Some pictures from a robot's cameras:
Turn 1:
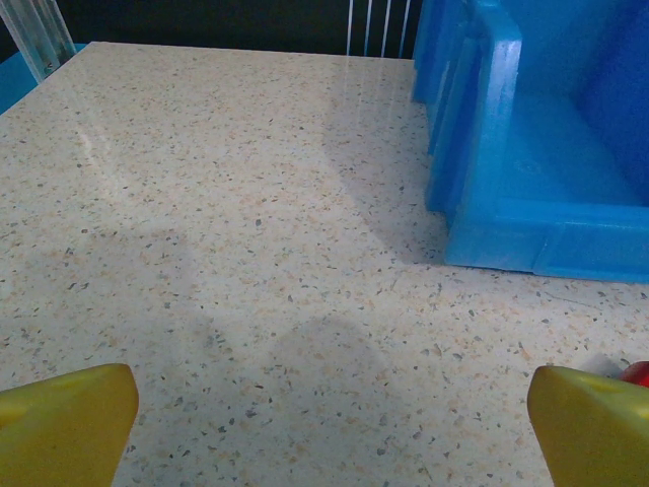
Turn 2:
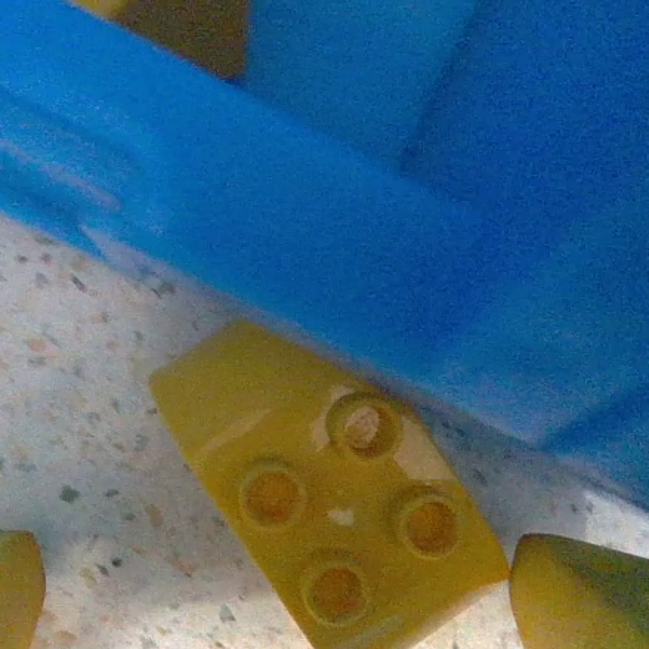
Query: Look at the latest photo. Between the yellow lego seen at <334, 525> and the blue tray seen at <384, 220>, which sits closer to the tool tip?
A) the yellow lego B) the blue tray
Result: A)
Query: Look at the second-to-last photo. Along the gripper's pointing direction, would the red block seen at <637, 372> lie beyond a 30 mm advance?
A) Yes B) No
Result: A)
